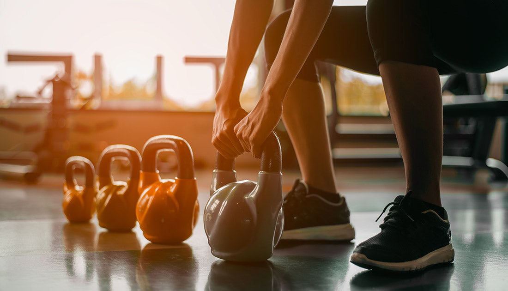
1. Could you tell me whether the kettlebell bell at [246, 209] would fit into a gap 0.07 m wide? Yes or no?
No
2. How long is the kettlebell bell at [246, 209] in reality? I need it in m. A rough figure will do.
0.3 m
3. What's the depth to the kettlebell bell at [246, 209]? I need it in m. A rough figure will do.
1.4 m
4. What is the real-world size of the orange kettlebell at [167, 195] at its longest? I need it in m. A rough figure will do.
0.3 m
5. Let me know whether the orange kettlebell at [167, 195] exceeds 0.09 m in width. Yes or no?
Yes
